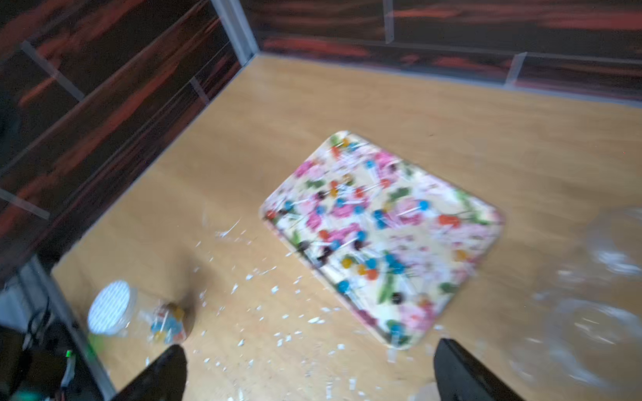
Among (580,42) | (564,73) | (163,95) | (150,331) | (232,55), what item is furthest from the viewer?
(232,55)

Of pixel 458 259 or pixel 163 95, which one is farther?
pixel 163 95

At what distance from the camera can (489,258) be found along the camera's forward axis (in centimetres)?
33.2

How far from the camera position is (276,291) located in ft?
1.230

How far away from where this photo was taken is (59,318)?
0.437 m

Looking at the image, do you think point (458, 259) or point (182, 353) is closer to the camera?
point (182, 353)

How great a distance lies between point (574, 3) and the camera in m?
0.368

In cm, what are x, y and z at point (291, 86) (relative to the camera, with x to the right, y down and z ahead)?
(-7.3, -25.9, 63.9)

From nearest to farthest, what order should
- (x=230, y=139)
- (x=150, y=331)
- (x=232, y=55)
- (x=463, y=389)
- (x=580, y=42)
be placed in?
(x=463, y=389) < (x=150, y=331) < (x=580, y=42) < (x=230, y=139) < (x=232, y=55)

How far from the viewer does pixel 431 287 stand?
0.327 metres

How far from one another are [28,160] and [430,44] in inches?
32.07

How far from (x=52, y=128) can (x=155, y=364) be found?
0.687 meters

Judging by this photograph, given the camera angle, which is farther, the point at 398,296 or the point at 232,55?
the point at 232,55

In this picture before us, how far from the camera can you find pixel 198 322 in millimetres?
379

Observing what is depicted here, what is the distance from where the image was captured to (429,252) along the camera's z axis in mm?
350

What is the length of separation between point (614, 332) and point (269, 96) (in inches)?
26.25

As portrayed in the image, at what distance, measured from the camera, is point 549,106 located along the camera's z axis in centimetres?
42.9

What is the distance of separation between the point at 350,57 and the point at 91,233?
69.5 centimetres

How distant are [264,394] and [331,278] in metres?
0.157

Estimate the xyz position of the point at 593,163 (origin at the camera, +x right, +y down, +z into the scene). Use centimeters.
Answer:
(35.7, -4.5, 36.5)

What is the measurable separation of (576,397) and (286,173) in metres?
0.446

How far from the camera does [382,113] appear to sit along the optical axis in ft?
1.680

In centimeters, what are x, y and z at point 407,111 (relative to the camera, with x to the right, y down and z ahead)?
(15.9, -15.4, 49.8)
